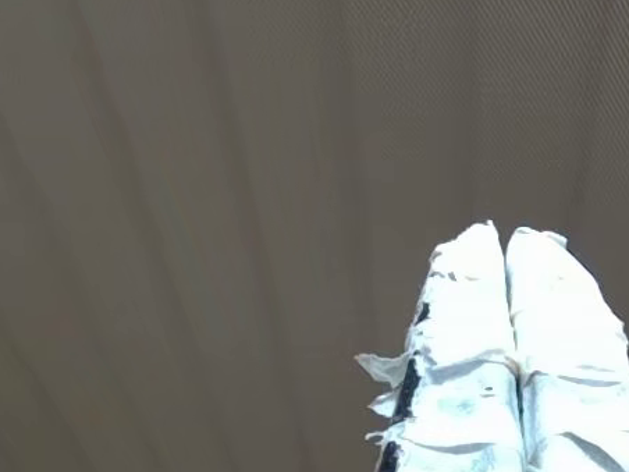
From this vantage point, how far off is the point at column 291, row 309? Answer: about 43.6 cm
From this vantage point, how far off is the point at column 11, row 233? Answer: about 42.1 cm
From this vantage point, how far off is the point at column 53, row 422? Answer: about 53.5 cm
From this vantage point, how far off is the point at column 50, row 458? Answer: about 56.9 cm
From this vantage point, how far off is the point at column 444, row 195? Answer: about 37.3 cm
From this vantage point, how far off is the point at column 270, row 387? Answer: about 48.5 cm
